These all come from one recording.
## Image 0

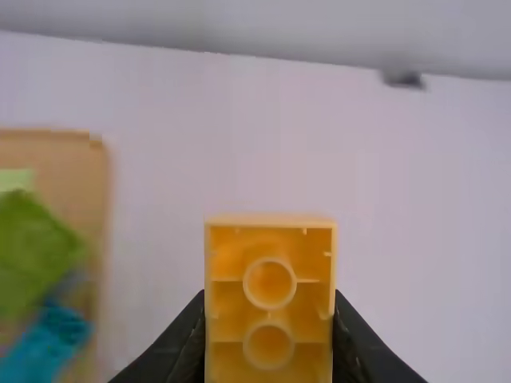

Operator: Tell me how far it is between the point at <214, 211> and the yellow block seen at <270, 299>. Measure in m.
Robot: ~0.207 meters
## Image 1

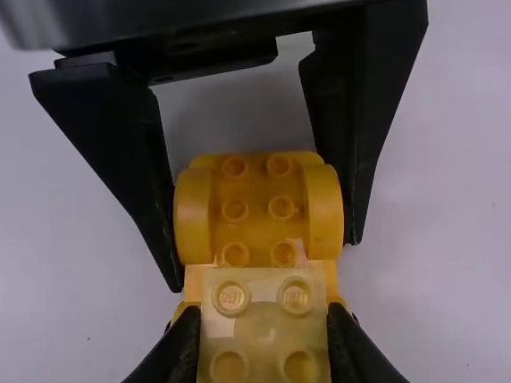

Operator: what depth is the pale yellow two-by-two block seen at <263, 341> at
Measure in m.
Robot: ~0.087 meters
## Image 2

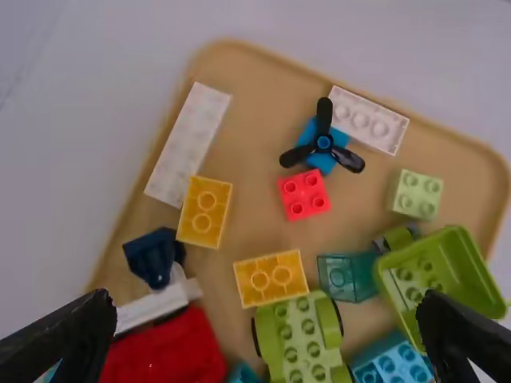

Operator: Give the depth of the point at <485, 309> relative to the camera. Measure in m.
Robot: ~0.200 meters
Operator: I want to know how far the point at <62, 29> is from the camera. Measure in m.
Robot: ~0.261 meters
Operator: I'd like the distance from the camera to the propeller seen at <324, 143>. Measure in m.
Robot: ~0.224 meters
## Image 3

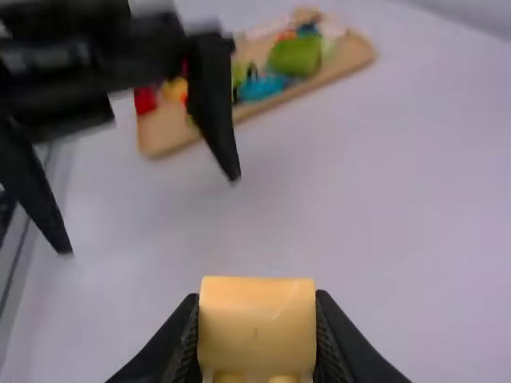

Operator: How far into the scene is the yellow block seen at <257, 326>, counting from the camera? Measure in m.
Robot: ~0.084 meters
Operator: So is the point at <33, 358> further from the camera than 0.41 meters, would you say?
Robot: No
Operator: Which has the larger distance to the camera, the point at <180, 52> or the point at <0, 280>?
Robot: The point at <0, 280>
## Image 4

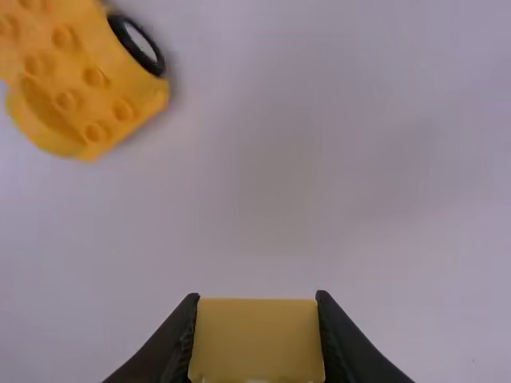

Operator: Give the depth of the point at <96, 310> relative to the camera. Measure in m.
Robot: ~0.201 meters
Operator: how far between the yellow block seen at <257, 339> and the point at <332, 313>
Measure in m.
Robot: ~0.019 meters
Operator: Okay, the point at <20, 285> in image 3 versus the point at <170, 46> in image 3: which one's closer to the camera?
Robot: The point at <170, 46> in image 3
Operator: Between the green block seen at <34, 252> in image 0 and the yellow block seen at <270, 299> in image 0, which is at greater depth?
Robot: The green block
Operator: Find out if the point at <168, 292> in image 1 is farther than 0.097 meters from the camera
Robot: Yes
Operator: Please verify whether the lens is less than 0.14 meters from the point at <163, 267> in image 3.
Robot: No
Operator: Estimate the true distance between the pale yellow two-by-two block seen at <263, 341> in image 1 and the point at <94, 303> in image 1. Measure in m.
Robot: ~0.080 meters
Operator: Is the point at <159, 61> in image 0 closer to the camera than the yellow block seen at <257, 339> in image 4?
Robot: No
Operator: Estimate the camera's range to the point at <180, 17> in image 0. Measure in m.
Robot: ~0.343 meters
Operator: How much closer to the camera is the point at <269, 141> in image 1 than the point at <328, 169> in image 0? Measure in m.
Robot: 0.168 meters
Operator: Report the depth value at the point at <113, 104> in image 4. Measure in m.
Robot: ~0.123 meters
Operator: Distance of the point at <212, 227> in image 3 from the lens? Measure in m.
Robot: ~0.337 meters
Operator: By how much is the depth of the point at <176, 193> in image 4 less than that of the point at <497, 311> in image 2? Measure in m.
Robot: 0.030 meters
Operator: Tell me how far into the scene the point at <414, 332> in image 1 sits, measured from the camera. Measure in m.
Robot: ~0.127 meters
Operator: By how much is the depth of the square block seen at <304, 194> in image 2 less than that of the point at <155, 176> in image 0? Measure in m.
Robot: 0.053 meters
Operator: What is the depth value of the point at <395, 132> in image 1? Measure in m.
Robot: ~0.158 meters
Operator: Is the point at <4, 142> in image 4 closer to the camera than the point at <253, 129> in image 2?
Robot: Yes
